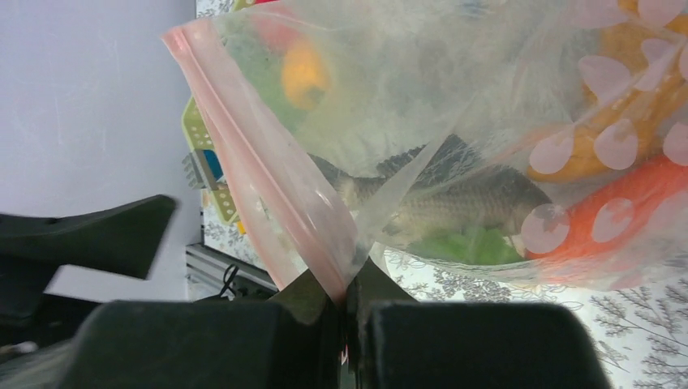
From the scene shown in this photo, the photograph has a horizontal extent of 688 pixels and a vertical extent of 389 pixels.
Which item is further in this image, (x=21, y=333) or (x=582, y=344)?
(x=21, y=333)

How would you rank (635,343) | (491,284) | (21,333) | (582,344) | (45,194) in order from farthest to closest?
(45,194)
(491,284)
(635,343)
(21,333)
(582,344)

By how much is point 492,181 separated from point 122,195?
0.690m

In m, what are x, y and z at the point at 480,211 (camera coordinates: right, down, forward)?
(0.107, 0.011, 0.282)

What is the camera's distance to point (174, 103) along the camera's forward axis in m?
0.735

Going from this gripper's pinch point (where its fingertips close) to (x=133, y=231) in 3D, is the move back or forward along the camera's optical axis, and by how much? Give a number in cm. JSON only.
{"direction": "forward", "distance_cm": 6.6}

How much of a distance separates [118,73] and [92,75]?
0.140ft

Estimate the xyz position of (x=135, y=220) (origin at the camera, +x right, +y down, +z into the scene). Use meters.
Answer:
(-0.129, 0.013, 0.212)

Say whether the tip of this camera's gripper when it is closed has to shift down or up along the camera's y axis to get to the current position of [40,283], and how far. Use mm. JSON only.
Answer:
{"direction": "down", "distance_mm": 32}

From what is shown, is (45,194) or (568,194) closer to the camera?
(568,194)

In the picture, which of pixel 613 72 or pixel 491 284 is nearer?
pixel 613 72

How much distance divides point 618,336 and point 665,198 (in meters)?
0.121

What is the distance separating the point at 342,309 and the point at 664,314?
12.42 inches

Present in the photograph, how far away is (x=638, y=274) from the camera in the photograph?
0.885ft

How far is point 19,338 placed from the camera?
195mm

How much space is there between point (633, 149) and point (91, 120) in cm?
77.9

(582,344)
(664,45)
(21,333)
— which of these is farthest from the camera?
(664,45)

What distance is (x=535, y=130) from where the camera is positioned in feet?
0.892

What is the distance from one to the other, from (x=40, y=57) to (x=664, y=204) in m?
0.831

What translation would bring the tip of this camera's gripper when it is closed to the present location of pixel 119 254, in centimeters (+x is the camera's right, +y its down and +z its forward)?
(-14.5, 1.8, 7.3)

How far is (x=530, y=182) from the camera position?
0.266m

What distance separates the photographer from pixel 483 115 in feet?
0.962

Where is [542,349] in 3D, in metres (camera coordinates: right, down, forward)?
(0.017, 0.013, 0.030)

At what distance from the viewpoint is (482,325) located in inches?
1.26

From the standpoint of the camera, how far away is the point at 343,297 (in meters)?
0.085

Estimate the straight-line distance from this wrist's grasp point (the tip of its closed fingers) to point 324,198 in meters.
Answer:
0.049

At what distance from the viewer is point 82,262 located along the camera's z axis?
0.717ft
